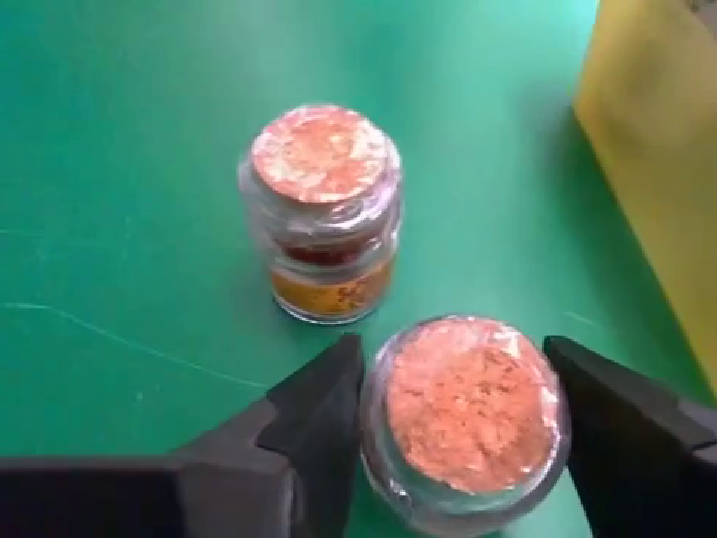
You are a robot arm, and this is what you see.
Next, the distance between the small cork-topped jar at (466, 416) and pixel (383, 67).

The direct distance between the small cork-topped jar at (466, 416) and pixel (383, 67) works out to 172 mm.

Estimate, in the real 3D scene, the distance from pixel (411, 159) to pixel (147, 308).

The segment joining pixel (411, 159) and pixel (147, 308) has a length of 104 mm.

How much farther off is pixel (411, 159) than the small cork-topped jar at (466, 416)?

Pixel (411, 159) is more remote from the camera than the small cork-topped jar at (466, 416) by 106 mm.

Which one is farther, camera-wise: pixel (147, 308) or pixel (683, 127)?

Between pixel (147, 308) and pixel (683, 127), the greater distance from the camera belongs to pixel (147, 308).

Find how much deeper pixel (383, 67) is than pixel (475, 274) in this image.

The distance from the camera to pixel (383, 67) exceeds that to pixel (475, 274) by 50 mm.

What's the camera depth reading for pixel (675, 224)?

The distance from the camera to pixel (675, 224) is 143 mm.

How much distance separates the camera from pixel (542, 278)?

Pixel (542, 278) lies at roughly 158 mm from the camera.

